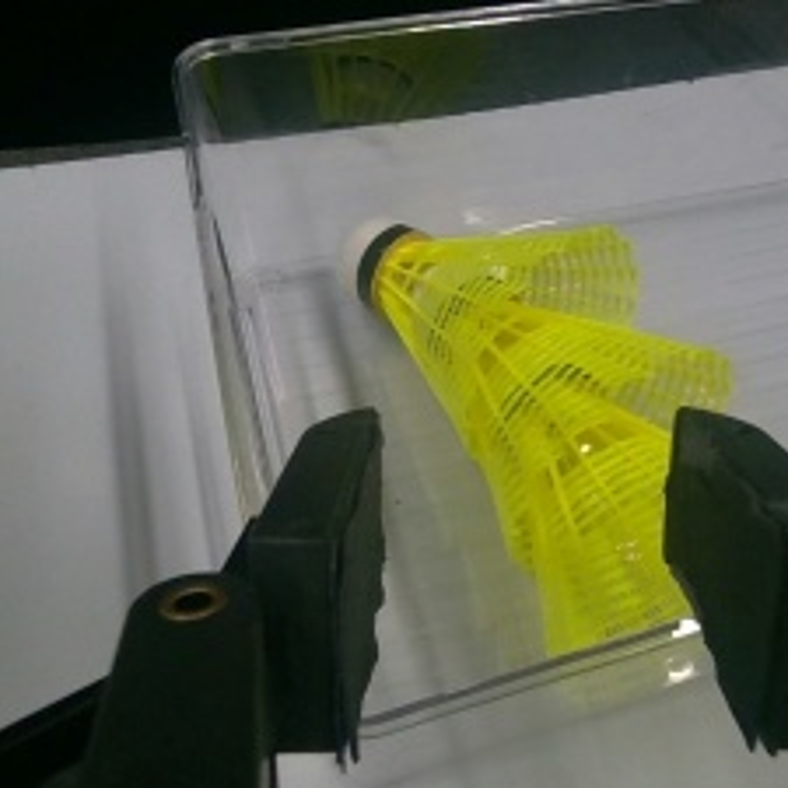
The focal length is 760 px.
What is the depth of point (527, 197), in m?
0.27
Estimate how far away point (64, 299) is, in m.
0.23
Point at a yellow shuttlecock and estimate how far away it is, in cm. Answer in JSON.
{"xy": [544, 404], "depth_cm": 16.3}
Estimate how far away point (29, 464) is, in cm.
19.9
